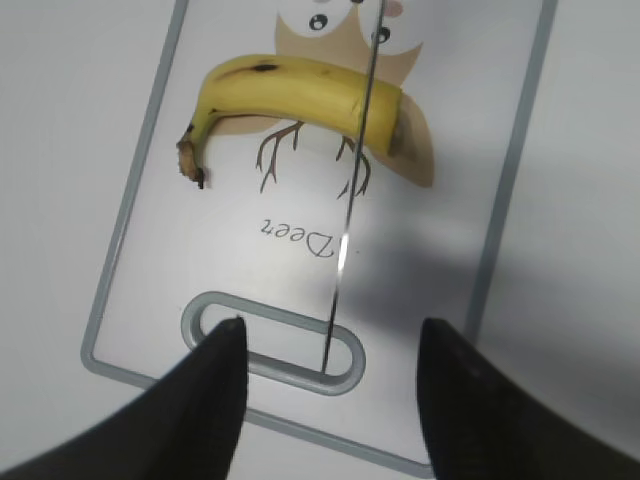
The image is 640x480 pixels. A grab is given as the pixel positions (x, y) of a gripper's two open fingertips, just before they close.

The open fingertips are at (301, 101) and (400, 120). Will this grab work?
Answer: No

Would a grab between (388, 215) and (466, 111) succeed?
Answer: No

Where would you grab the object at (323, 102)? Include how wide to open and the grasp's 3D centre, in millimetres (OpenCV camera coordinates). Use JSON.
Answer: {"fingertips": [[275, 43], [290, 147]], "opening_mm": 62, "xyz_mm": [-24, -77, 290]}

